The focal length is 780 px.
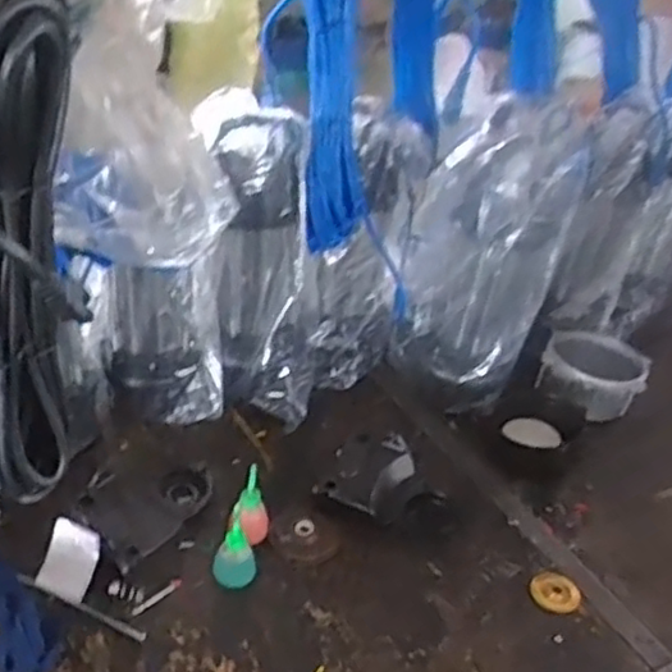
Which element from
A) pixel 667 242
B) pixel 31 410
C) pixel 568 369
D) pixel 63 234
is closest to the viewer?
pixel 31 410

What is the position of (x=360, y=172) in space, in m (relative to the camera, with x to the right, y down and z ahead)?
(0.028, -0.205, 1.085)

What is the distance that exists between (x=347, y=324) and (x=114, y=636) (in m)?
0.599

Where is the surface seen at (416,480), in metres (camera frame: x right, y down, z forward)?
(0.105, 0.191, 1.018)

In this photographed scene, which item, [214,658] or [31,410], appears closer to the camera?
[31,410]

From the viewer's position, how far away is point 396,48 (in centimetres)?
108.6

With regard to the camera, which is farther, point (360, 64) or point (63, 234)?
point (360, 64)

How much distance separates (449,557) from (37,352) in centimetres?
62.9

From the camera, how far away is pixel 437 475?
1127 millimetres

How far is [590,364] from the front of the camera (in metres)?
1.265

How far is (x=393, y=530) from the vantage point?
98.1 centimetres

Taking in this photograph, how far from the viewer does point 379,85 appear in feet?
3.593

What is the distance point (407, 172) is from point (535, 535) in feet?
1.730

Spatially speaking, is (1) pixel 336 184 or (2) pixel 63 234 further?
(1) pixel 336 184

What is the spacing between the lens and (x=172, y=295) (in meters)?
1.029

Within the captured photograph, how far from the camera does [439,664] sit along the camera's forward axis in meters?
0.840

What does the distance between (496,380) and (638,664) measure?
0.447m

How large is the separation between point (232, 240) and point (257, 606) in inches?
19.22

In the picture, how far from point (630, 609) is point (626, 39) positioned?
0.803 m

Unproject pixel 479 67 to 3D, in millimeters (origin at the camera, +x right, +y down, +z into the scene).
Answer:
(198, -368, 1224)

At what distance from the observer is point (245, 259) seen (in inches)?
43.29

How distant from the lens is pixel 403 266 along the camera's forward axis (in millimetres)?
1283

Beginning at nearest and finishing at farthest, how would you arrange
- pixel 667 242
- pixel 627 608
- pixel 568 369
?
pixel 627 608 < pixel 568 369 < pixel 667 242
